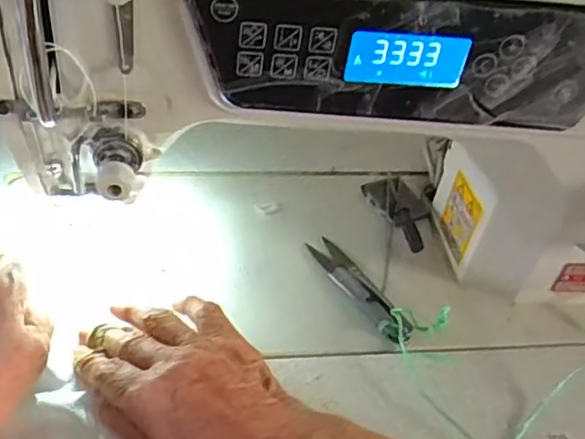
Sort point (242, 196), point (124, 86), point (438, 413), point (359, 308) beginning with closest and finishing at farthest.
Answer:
point (124, 86), point (438, 413), point (359, 308), point (242, 196)

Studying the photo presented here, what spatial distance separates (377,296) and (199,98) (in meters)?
0.182

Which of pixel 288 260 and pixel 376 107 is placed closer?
pixel 376 107

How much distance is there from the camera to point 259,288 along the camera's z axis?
0.413m

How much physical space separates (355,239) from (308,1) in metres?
0.211

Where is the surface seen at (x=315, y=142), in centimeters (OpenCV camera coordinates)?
(1.9, -6.4, 52.1)

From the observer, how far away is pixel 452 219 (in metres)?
0.439

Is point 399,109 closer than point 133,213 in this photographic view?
Yes

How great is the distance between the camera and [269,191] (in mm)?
480

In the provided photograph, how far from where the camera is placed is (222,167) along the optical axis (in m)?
0.502

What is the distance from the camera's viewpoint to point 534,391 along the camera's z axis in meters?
0.372

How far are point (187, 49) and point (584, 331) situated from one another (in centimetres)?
30.5

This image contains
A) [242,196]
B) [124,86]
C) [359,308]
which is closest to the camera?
[124,86]

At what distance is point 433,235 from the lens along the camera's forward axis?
0.464m

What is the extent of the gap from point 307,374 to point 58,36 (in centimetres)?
22.6

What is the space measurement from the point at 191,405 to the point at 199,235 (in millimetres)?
172

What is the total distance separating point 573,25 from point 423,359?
0.199 m

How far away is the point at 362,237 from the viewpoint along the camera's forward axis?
45.0 centimetres

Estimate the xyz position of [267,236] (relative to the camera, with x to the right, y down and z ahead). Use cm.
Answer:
(-1.8, 1.3, 44.7)

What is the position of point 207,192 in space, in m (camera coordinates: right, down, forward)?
(-0.065, -0.021, 0.472)

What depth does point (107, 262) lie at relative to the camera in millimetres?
408

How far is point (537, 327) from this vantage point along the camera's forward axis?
1.352 ft
